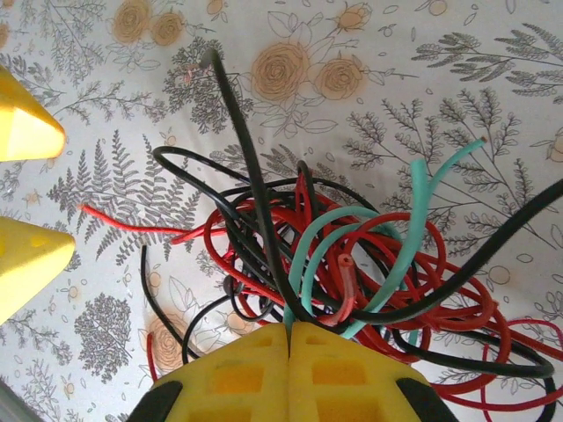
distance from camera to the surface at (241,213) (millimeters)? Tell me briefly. The estimated depth of the surface at (241,213) from the camera is 150 mm.
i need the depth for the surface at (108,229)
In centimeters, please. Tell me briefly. The camera sees the surface at (108,229) at a depth of 26.2 cm.
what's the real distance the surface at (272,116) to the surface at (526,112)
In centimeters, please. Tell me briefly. Between the surface at (272,116) and the surface at (526,112), the distance is 13.9 cm.
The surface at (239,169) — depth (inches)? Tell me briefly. The surface at (239,169) sits 8.9 in from the camera.
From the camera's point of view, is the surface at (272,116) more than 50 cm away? No.
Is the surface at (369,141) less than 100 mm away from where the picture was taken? No.
